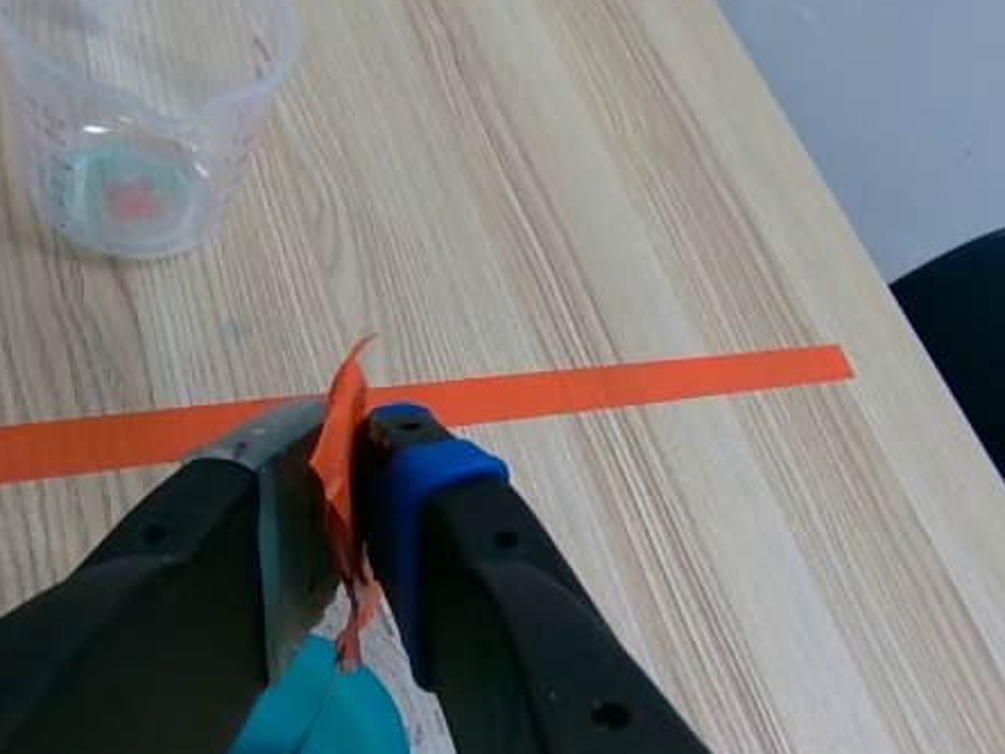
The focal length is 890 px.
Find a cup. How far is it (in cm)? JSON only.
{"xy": [143, 32], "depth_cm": 38.3}
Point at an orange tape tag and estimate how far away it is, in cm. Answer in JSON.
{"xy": [340, 519], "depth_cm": 11.7}
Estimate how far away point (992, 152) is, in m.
0.865
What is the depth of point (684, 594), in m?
0.348
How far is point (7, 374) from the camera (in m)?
0.292
